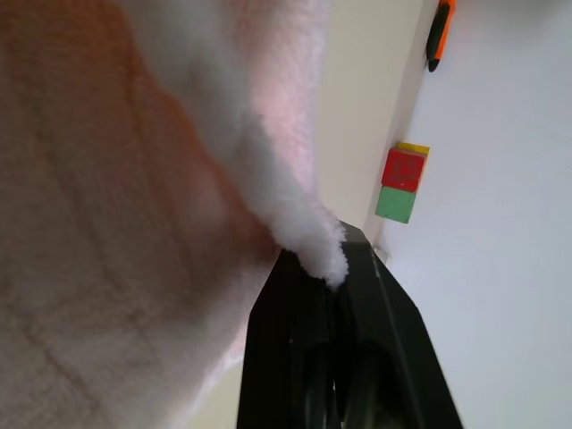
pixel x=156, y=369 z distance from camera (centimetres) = 7.5
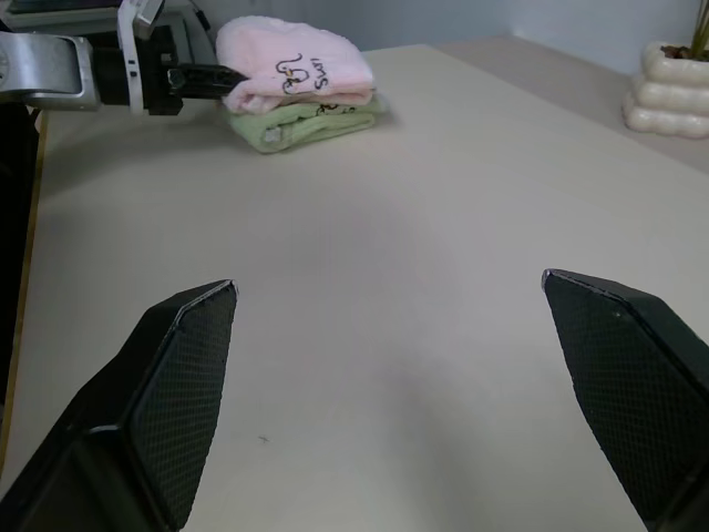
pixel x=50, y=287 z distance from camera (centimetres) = 31.0
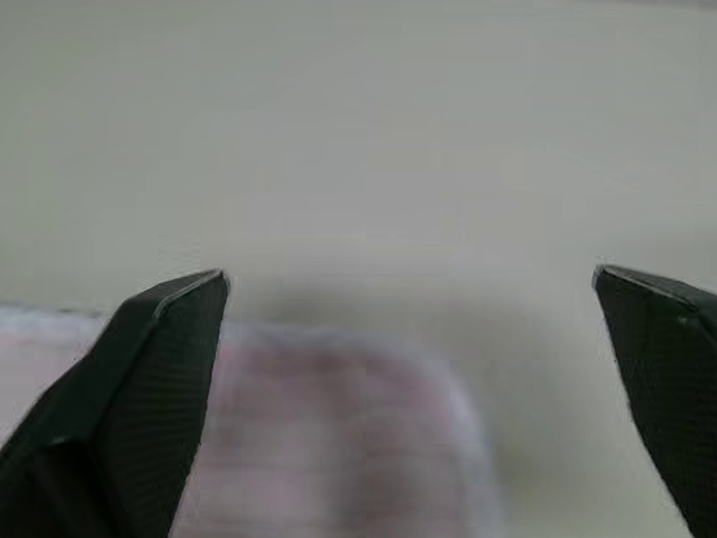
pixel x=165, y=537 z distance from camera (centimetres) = 7.0
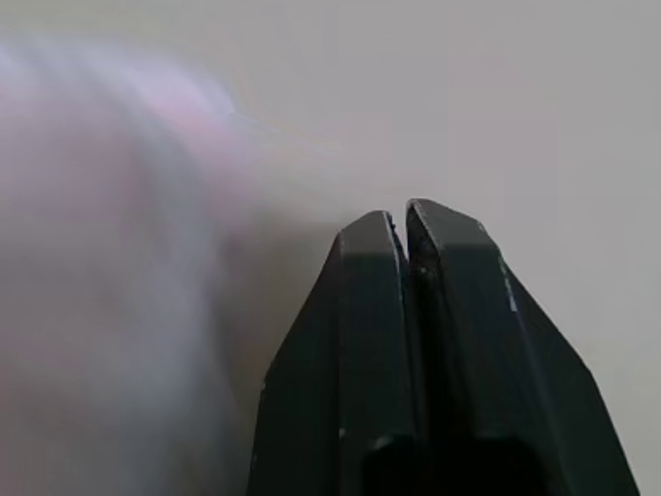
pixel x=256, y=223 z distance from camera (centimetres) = 10.1
